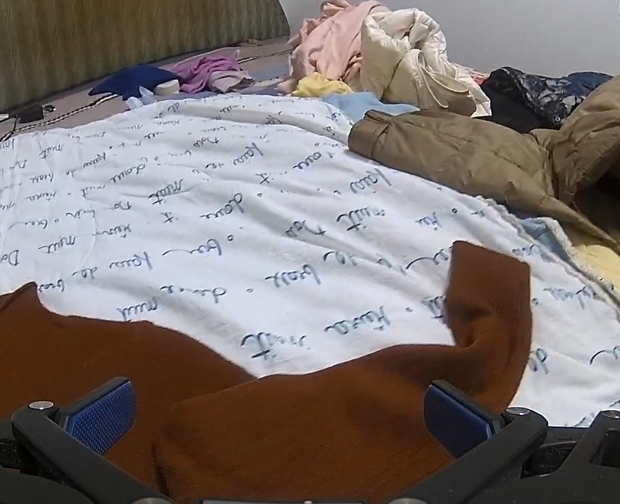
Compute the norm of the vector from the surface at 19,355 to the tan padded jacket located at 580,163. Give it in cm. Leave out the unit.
51.7

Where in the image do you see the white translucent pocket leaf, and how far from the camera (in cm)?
Not in this picture

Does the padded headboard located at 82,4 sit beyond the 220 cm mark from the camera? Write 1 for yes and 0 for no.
0

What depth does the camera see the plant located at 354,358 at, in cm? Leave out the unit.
Plant not found

